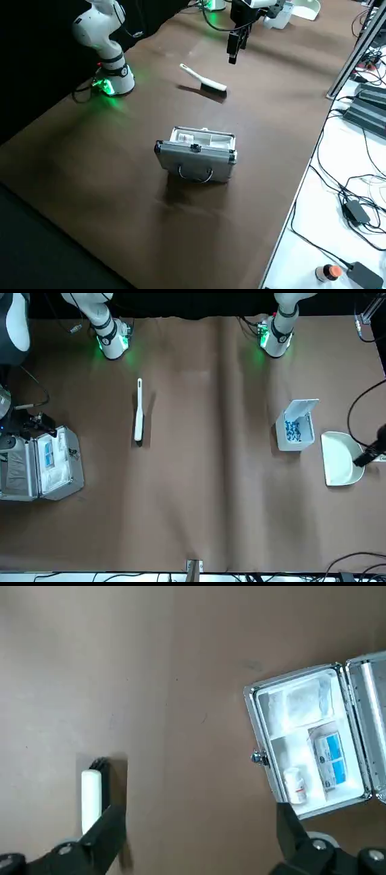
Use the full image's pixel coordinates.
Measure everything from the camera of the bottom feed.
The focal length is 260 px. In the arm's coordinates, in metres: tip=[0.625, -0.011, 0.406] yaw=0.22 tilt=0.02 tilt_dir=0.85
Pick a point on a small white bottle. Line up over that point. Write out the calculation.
Small white bottle: at (295, 784)
Spot straight below the gripper: (210, 720)
Gap right in the image ≈ 0.151 m
Gap up in the image ≈ -0.103 m
Image right, in the arm's axes = (cos(yaw), sin(yaw)) = (cos(0.22), sin(0.22)) = (0.976, 0.218)
Image up, in the arm's axes = (-sin(yaw), cos(yaw)) = (-0.218, 0.976)
Move = gap right × image right + gap up × image up = 0.151 × (0.976, 0.218) + (-0.103) × (-0.218, 0.976) = (0.170, -0.068) m
New position = tip + move = (0.625, -0.011) + (0.170, -0.068) = (0.795, -0.079) m
Distance to move = √(0.170² + (-0.068)²) = 0.183 m
Lined up already (within 0.02 m)? 0.183 ≥ 0.02, so no
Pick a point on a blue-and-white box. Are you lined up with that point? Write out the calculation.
Blue-and-white box: at (331, 759)
Spot straight below the gripper: (210, 720)
Gap right in the image ≈ 0.220 m
Gap up in the image ≈ -0.064 m
Image right, in the arm's axes = (cos(yaw), sin(yaw)) = (cos(0.22), sin(0.22)) = (0.976, 0.218)
Image up, in the arm's axes = (-sin(yaw), cos(yaw)) = (-0.218, 0.976)
Move = gap right × image right + gap up × image up = 0.220 × (0.976, 0.218) + (-0.064) × (-0.218, 0.976) = (0.229, -0.015) m
New position = tip + move = (0.625, -0.011) + (0.229, -0.015) = (0.854, -0.026) m
Distance to move = √(0.229² + (-0.015)²) = 0.229 m
Lined up (within 0.02 m)? 0.229 ≥ 0.02, so no
